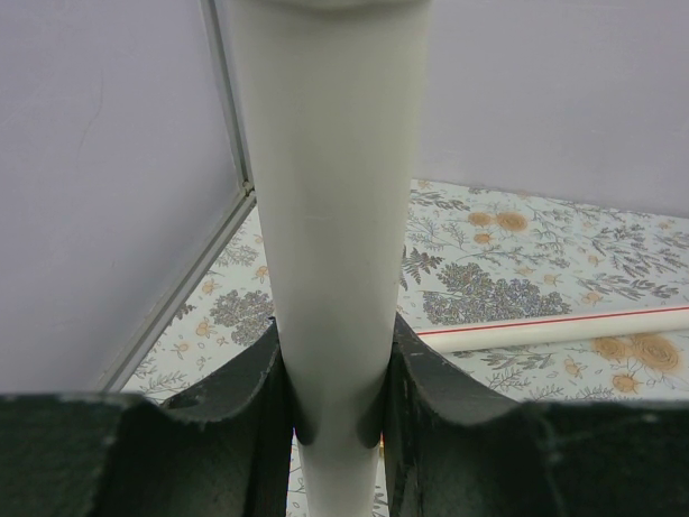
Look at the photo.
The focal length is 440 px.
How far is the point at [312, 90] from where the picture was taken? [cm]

about 5.9 centimetres

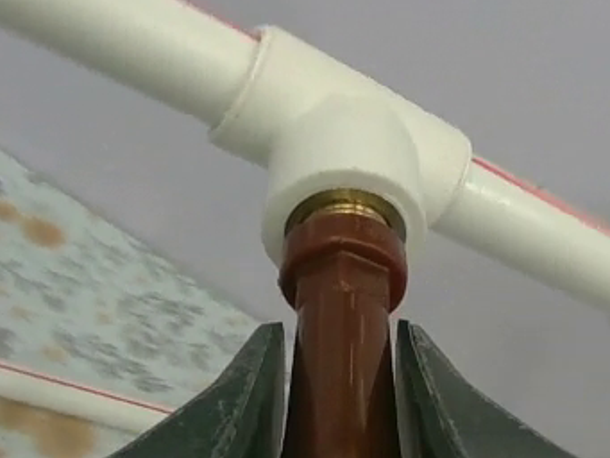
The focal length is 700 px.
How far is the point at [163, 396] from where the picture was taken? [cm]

about 58.6 centimetres

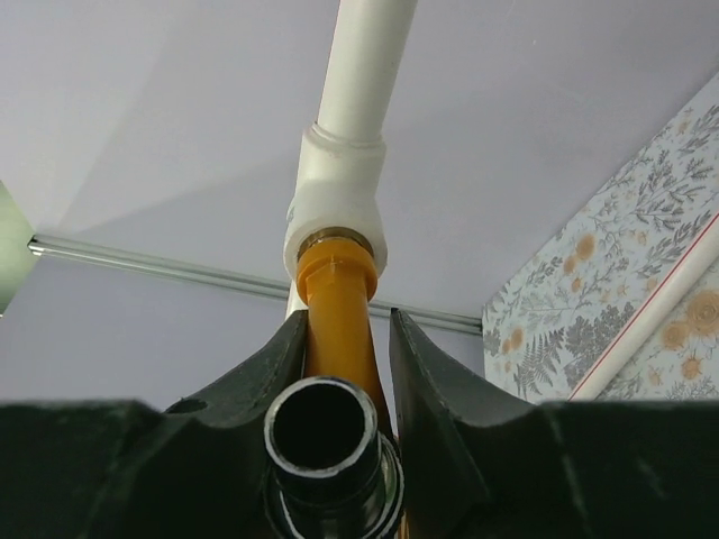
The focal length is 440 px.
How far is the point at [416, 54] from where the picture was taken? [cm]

about 48.9 centimetres

